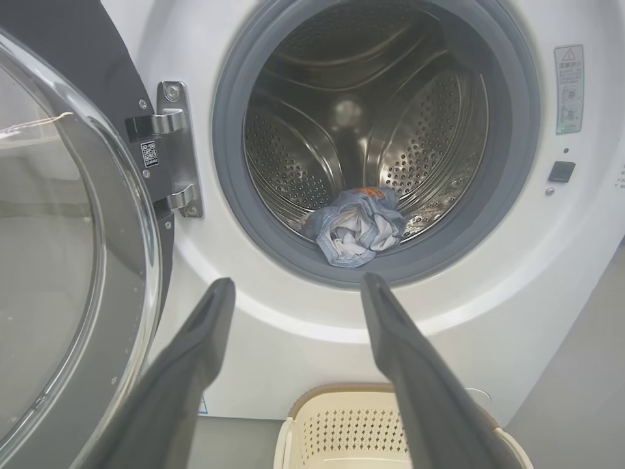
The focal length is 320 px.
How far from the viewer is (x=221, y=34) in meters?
0.290

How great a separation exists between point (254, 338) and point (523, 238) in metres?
0.363

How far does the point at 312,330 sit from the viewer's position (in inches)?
17.04

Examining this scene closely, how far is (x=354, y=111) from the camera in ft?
2.146

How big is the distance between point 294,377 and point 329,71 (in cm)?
55.1

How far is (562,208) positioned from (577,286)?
106 mm

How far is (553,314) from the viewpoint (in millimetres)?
403

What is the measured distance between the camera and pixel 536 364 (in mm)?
446

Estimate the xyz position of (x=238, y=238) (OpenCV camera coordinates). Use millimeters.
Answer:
(-88, 5, 384)

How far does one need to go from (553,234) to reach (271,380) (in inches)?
16.63

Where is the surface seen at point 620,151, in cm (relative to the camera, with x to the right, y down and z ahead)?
(30.3, -8.2, 30.7)

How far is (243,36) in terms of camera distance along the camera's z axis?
0.290m

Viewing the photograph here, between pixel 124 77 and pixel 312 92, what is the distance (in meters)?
0.446

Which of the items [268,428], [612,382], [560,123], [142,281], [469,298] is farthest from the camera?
[612,382]

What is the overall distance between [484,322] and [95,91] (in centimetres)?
47.6

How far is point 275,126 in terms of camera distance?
674 millimetres

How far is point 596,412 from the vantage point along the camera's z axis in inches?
23.06

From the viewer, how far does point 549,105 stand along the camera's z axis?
309 millimetres

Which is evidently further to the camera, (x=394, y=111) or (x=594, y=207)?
(x=394, y=111)

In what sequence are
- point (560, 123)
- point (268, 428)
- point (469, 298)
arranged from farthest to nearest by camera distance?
point (268, 428)
point (469, 298)
point (560, 123)

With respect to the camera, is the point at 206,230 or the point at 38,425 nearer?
the point at 38,425

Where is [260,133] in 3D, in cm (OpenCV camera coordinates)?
(-10.9, -21.2, 68.0)
